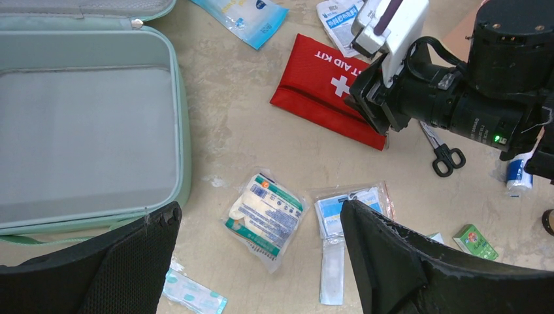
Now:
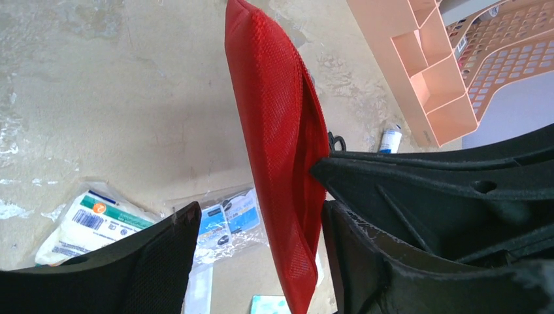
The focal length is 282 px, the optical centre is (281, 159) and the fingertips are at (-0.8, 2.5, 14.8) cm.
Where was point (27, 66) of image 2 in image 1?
[234, 103]
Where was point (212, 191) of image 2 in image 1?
[340, 185]
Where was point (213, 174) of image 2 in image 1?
[340, 172]
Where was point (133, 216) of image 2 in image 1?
[285, 193]
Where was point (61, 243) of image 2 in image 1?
[243, 205]
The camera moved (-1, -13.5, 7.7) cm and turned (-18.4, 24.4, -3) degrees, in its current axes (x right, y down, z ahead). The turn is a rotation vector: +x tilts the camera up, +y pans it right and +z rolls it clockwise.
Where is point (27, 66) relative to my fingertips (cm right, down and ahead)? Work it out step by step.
Same point in image 1: (234, 103)
Lens distortion: small
Without the rotation = (234, 103) rotated by (18.4, -24.4, 3) degrees = (79, -34)
Shift in y = -34 - 66 = -100 px
Pixels from centre = -34 - 159 = -193 px
Depth = (focal length · move down - pixels from centre · move ahead) / shift = (282 · (-13.5) - (-193) · 7.7) / (-100) = (-3807 - (-1486.1)) / (-100) = -2320.9 / (-100) = 23.2 cm
Right of the camera ≈ -21.2 cm
Down from the camera ≈ -7.8 cm
Offset = (right, down, depth) - fingertips = (-21.2, -7.8, 23.2) - (-0.8, 2.5, 14.8) = (-20.4, -10.3, 8.4) cm
Between the fingers? no
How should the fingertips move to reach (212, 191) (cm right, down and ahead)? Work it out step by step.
Same point in image 1: (340, 185)
Lens distortion: small
Without the rotation = (340, 185) rotated by (18.4, -24.4, 3) degrees = (218, 92)
Shift in y = 92 - 191 = -99 px
Pixels from centre = 92 - 159 = -67 px
Depth = (focal length · move down - pixels from centre · move ahead) / shift = (282 · (-13.5) - (-67) · 7.7) / (-99) = (-3807 - (-515.9)) / (-99) = -3291.1 / (-99) = 33.2 cm
Right of the camera = (x - centre x) · depth / focal length = (212 - 281) · 33.2 / 282 = -8.1 cm
Down from the camera = (y - centre y) · depth / focal length = (191 - 159) · 33.2 / 282 = 3.8 cm
Offset = (right, down, depth) - fingertips = (-8.1, 3.8, 33.2) - (-0.8, 2.5, 14.8) = (-7.3, 1.3, 18.4) cm
Between the fingers? no
